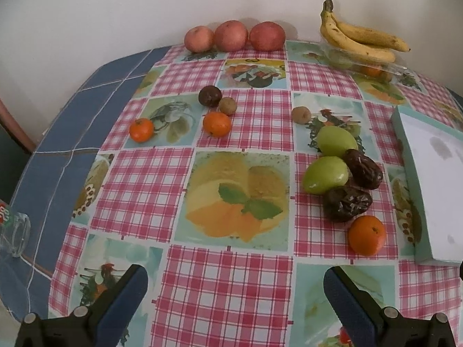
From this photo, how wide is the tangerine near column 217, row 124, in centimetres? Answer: about 3.5 centimetres
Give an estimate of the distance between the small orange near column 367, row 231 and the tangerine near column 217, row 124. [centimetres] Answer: about 19.7 centimetres
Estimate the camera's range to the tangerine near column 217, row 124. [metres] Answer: about 0.237 metres
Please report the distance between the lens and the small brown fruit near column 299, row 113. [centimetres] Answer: about 24.6 centimetres
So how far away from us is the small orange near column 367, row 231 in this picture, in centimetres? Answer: about 16.1 centimetres
